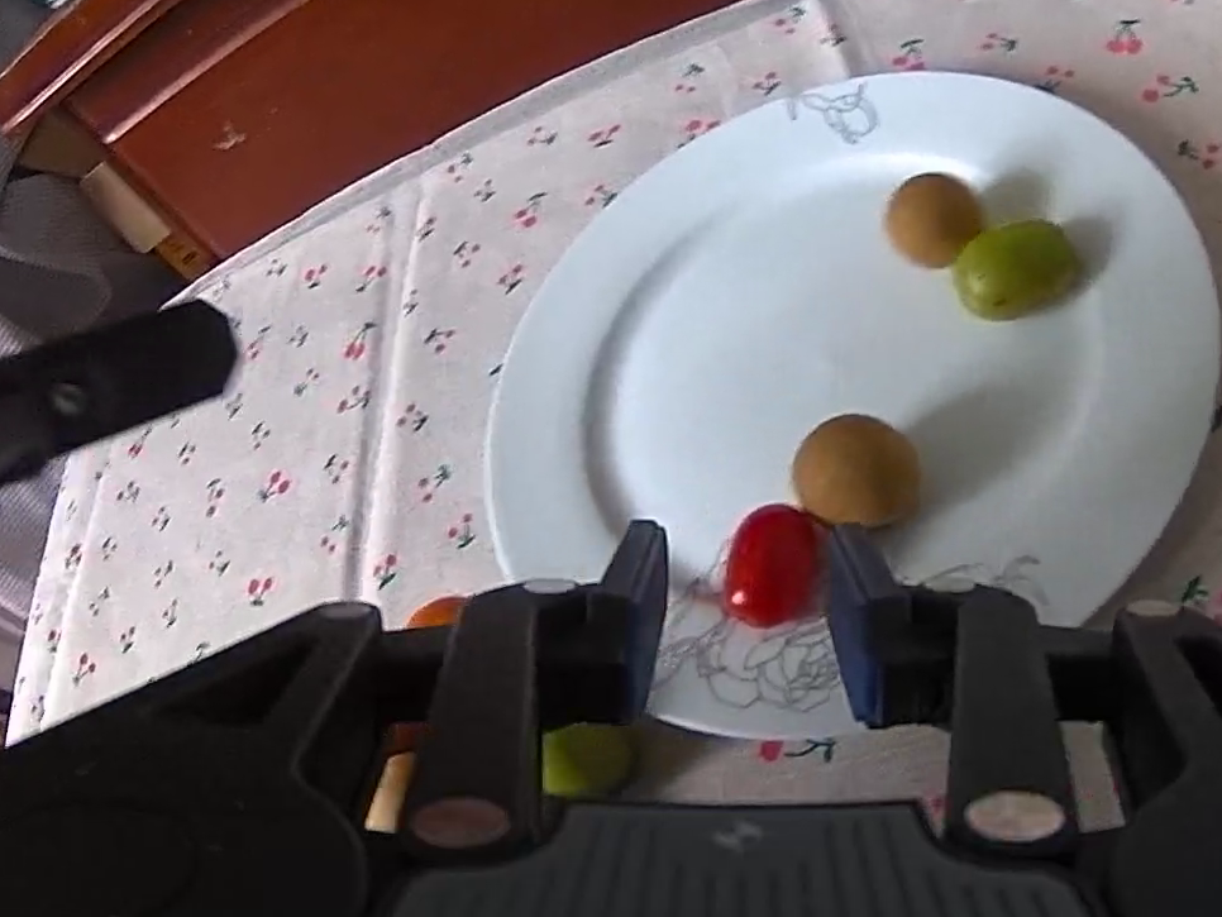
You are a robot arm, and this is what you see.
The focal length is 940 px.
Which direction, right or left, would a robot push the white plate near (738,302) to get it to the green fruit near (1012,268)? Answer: right
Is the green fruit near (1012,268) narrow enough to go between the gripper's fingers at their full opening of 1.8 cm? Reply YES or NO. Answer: NO.
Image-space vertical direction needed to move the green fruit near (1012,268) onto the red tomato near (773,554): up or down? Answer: down
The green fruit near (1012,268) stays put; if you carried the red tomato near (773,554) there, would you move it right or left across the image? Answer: right
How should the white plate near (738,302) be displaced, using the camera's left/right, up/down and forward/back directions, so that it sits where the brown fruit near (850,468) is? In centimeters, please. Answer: 2.5 to the right, then 3.8 down, then 7.4 back
